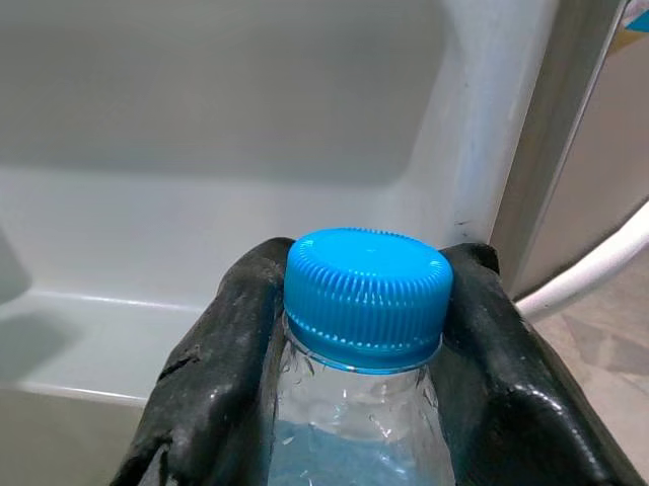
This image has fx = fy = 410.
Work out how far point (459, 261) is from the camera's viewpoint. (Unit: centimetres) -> 8.1 cm
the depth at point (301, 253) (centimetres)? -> 7.4 cm
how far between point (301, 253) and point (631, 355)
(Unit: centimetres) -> 111.3 cm
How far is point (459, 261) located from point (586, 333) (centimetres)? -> 104.9 cm
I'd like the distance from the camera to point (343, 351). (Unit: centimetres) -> 6.6 cm
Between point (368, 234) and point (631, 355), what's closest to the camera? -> Point (368, 234)
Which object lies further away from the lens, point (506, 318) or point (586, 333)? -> Point (586, 333)
